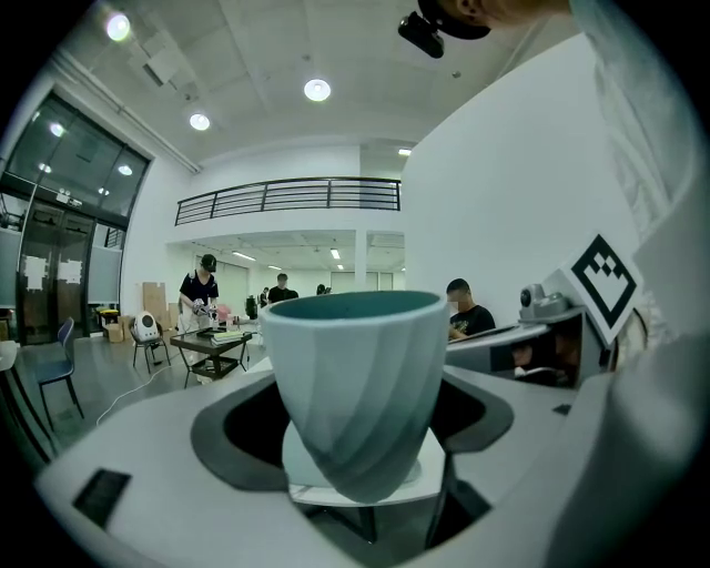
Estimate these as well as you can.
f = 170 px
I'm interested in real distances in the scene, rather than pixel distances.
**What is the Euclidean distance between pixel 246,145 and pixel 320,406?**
5.78 meters.

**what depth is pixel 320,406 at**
0.08 meters.

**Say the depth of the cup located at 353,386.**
0.08 meters.

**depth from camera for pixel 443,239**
1.77 meters.

